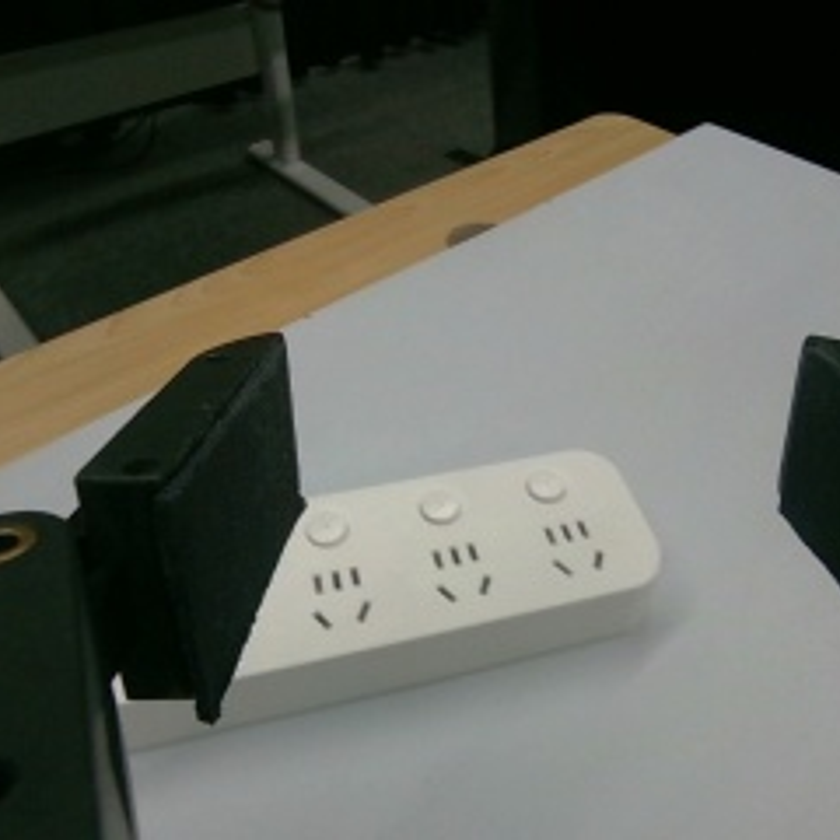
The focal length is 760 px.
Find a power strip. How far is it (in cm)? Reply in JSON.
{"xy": [453, 568], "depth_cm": 26.9}
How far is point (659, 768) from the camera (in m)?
0.253
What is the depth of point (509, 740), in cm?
25.8
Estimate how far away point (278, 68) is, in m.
1.706
